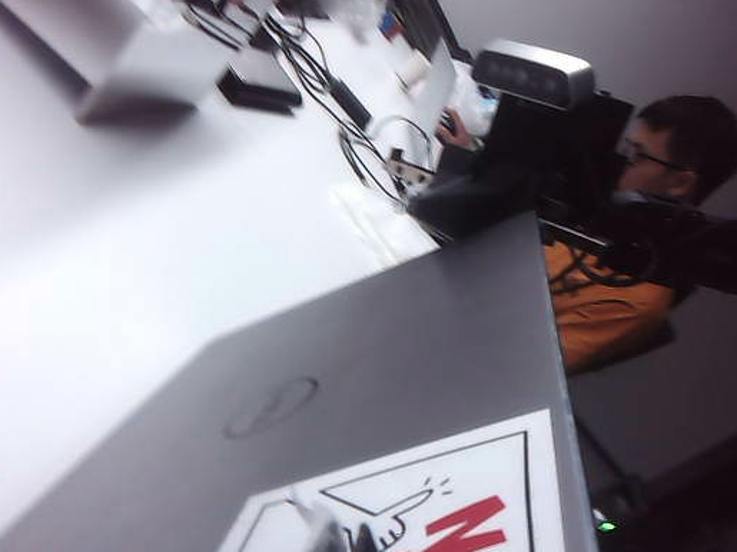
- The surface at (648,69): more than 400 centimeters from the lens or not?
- Nope
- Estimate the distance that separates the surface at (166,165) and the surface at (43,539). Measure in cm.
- 36.3 centimeters
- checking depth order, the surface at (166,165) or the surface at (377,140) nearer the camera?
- The surface at (166,165)
